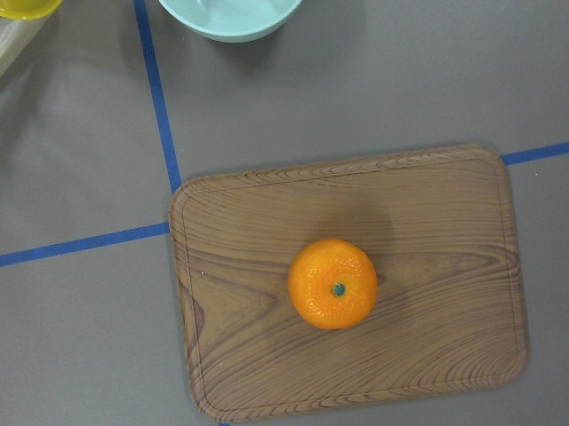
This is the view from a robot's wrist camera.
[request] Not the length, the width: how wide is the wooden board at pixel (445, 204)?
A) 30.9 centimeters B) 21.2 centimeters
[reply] B) 21.2 centimeters
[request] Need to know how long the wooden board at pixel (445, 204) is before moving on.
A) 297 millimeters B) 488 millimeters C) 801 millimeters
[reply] A) 297 millimeters
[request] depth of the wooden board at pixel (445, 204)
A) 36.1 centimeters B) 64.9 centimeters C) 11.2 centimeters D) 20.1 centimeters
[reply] A) 36.1 centimeters
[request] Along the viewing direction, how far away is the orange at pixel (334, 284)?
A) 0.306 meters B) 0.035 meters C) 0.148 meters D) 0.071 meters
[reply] A) 0.306 meters
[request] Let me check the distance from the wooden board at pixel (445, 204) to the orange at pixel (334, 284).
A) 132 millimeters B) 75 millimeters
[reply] A) 132 millimeters
